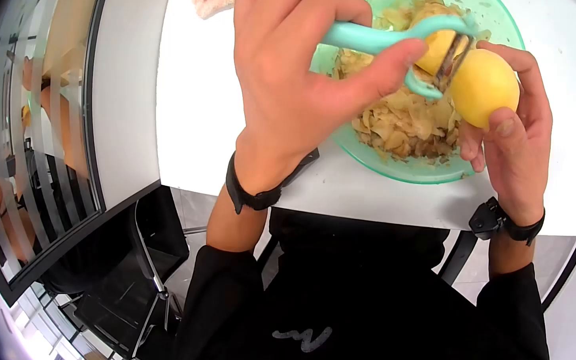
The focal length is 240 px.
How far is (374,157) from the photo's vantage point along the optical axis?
213 mm

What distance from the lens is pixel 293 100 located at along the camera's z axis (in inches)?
5.18

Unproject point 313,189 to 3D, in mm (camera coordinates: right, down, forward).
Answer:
(34, 13, 318)

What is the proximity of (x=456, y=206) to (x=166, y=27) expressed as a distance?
506 mm

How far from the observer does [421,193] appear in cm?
28.1

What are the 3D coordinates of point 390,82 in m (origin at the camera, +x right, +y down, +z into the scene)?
(0.052, -0.052, 0.112)

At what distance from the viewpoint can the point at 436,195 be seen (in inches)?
10.92

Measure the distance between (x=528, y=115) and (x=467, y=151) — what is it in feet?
0.22

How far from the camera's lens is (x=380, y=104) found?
0.23 meters

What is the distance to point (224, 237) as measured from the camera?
30.9cm

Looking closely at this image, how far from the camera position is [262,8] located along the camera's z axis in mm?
106

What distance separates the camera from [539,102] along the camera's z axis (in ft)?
0.32

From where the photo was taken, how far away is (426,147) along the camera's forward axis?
0.22 metres

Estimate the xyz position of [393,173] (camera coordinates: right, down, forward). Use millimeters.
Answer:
(97, -6, 209)
